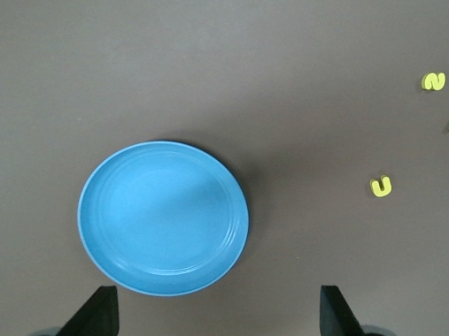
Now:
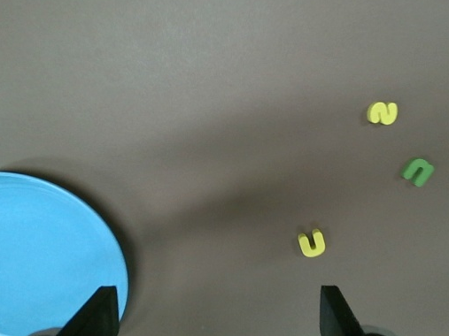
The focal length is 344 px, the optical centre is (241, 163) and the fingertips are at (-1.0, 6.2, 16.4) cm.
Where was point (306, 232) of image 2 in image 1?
[376, 178]
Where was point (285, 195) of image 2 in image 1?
[360, 149]
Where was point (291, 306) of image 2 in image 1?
[366, 237]
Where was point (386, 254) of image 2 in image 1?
[438, 192]
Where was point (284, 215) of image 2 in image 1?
[360, 164]
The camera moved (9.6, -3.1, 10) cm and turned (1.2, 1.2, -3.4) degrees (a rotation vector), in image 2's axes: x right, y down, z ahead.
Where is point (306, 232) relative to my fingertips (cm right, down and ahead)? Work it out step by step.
Match in image 1: (376, 178)
Lens distortion: small
With the camera's turn undone = (376, 178) rotated by (-1.2, -1.2, 3.4) degrees = (367, 193)
Shift in x = 367 - 306 = 61 px
Pixels from centre = 367 - 241 = 126 px
Depth = (focal length * move right - pixels from centre * move ahead) / shift = (344 * 9.6 - 126 * 10) / 61 = (3302.4 - 1260) / 61 = 2042.4 / 61 = 33.5 cm
Right of the camera = (x - centre x) * depth / focal length = (306 - 241) * 33.5 / 344 = 6.3 cm
Down from the camera = (y - centre y) * depth / focal length = (232 - 163) * 33.5 / 344 = 6.7 cm
Offset = (right, down, depth) - fingertips = (6.3, 6.7, 33.5) - (-1.0, 6.2, 16.4) = (7.3, 0.5, 17.1) cm
Between the fingers? no
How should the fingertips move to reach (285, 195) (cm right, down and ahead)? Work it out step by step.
Match in image 1: (360, 149)
Lens distortion: small
With the camera's turn undone = (360, 149) rotated by (-1.2, -1.2, 3.4) degrees = (352, 163)
Shift in x = 352 - 285 = 67 px
Pixels from centre = 352 - 241 = 111 px
Depth = (focal length * move right - pixels from centre * move ahead) / shift = (344 * 9.6 - 111 * 10) / 67 = (3302.4 - 1110) / 67 = 2192.4 / 67 = 32.7 cm
Right of the camera = (x - centre x) * depth / focal length = (285 - 241) * 32.7 / 344 = 4.2 cm
Down from the camera = (y - centre y) * depth / focal length = (195 - 163) * 32.7 / 344 = 3.0 cm
Offset = (right, down, depth) - fingertips = (4.2, 3.0, 32.7) - (-1.0, 6.2, 16.4) = (5.2, -3.2, 16.3) cm
Between the fingers? no
